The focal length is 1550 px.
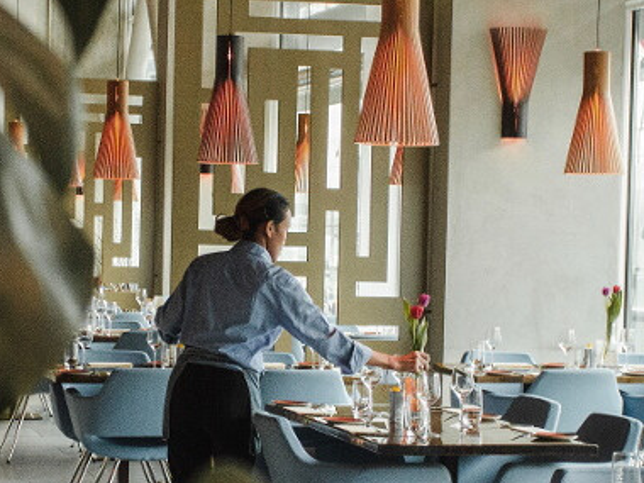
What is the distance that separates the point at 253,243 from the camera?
560 cm

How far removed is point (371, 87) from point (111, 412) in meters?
1.84

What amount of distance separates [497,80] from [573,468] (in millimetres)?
4772

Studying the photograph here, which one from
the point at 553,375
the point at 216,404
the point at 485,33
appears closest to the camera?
the point at 216,404

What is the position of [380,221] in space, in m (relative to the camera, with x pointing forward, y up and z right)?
(8.56, 0.11, 0.32)

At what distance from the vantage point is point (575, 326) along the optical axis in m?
9.99

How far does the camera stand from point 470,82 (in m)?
9.75

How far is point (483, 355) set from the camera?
857 centimetres

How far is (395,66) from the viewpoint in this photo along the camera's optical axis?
6.56 meters

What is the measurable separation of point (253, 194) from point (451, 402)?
2.36m

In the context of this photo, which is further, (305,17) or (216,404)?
(305,17)

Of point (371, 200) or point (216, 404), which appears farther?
point (371, 200)

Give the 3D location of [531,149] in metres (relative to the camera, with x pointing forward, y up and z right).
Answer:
(9.95, 0.58, 1.33)

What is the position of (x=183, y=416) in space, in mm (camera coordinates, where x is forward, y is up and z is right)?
(5451, -614, -486)

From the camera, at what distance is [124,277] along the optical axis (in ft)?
41.9

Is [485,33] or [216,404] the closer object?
[216,404]

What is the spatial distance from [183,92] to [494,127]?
8.09 ft

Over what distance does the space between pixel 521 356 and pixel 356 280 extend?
125 cm

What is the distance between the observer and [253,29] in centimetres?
827

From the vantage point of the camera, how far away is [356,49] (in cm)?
850

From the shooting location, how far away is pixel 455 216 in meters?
9.73

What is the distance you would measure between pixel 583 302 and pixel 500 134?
121 centimetres

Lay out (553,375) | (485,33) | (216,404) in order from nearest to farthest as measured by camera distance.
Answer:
(216,404) → (553,375) → (485,33)
